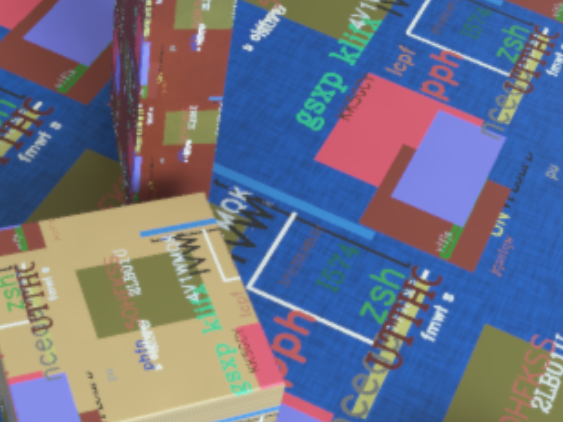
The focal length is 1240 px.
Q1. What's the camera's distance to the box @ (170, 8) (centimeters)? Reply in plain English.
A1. Estimated at 50.0 cm.

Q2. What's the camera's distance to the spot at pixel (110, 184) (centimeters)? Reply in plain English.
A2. Estimated at 62.1 cm.

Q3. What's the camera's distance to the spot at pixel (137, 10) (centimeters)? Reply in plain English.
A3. Estimated at 52.4 cm.

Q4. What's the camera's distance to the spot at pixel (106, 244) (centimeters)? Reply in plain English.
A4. Estimated at 52.7 cm.

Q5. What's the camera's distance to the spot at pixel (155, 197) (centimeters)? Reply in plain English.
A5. Estimated at 58.5 cm.

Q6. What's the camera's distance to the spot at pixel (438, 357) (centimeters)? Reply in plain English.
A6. Estimated at 57.8 cm.

